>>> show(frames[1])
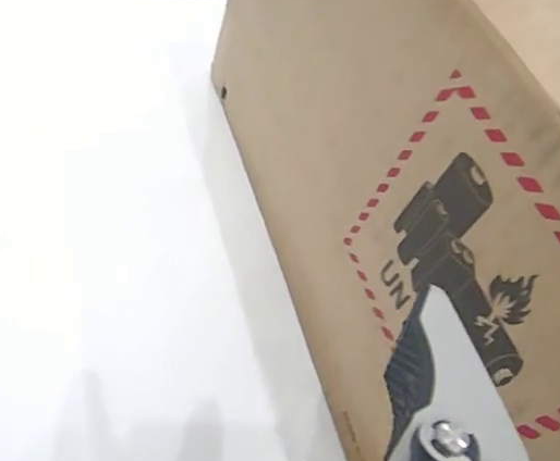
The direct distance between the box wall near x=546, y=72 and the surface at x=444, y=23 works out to 3.5 cm.
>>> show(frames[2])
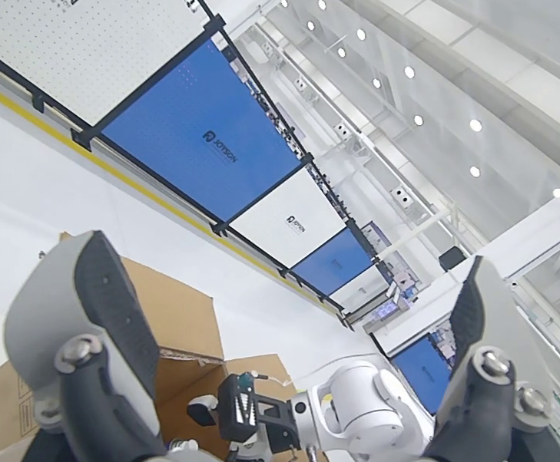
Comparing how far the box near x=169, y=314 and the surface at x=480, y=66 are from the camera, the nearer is the box near x=169, y=314.
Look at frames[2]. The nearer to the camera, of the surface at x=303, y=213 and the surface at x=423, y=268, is the surface at x=303, y=213.
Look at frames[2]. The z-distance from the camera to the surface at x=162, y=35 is 213.0 cm.
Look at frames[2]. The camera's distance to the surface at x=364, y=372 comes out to 47.8 cm.
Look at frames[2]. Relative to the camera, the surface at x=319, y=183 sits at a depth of 368.4 cm.
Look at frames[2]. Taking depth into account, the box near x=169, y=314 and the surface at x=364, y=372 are 29.6 cm apart.
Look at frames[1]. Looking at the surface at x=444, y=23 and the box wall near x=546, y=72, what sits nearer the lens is the box wall near x=546, y=72.
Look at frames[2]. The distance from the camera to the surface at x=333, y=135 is 951.8 cm.
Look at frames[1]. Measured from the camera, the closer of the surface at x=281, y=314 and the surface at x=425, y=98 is the surface at x=425, y=98.
